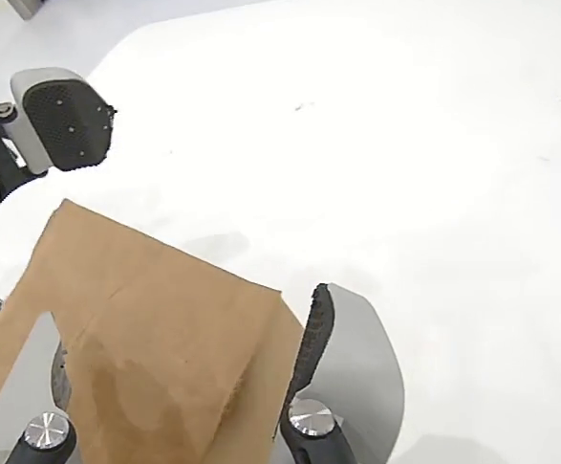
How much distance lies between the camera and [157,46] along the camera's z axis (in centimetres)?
54.9

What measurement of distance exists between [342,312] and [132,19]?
3164 millimetres

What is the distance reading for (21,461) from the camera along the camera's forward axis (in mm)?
66

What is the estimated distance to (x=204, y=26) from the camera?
1.719ft

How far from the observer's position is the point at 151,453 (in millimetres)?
101

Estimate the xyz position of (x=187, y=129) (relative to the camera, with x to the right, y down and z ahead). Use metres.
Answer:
(-0.085, -0.083, 0.405)

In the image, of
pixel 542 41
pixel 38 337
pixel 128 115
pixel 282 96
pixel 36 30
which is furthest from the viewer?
pixel 36 30

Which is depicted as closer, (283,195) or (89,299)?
(89,299)

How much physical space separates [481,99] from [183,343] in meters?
0.238

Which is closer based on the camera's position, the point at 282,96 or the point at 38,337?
the point at 38,337

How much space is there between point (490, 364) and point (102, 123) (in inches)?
8.26

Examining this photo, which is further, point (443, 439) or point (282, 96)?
point (282, 96)

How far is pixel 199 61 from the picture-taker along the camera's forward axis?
0.476 meters

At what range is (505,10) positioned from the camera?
32.6cm

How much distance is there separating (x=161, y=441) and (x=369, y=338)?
0.180 feet

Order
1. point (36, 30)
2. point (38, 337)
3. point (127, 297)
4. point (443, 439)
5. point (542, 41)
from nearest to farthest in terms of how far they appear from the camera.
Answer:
point (38, 337) → point (127, 297) → point (443, 439) → point (542, 41) → point (36, 30)

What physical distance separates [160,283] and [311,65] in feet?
0.974

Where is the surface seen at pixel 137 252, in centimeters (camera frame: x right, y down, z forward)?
(-4.3, 0.6, 12.8)

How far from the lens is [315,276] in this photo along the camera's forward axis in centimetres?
25.1

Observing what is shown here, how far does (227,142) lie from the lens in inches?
14.42

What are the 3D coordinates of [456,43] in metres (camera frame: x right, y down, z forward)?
(0.102, -0.111, 0.325)

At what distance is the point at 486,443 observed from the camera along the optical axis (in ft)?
0.560

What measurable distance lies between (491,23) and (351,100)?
91 millimetres
